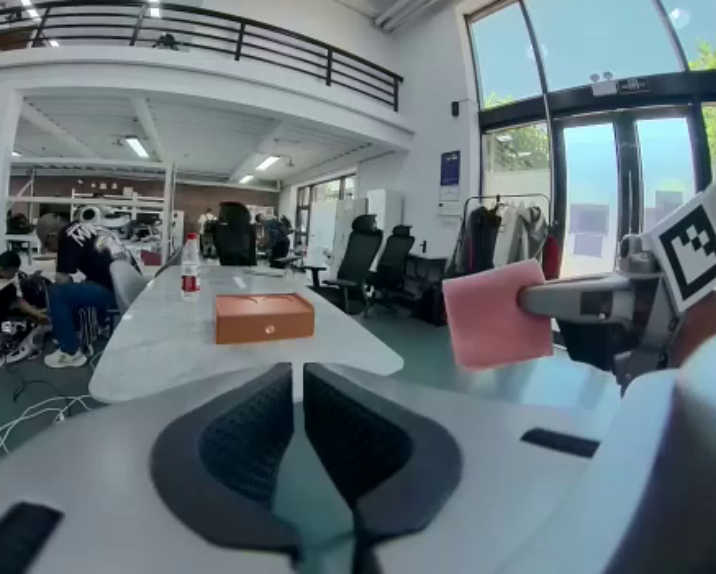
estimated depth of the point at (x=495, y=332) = 0.27 metres
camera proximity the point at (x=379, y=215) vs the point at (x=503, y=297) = the point at (x=503, y=297)
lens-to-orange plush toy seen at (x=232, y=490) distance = orange plush toy not visible
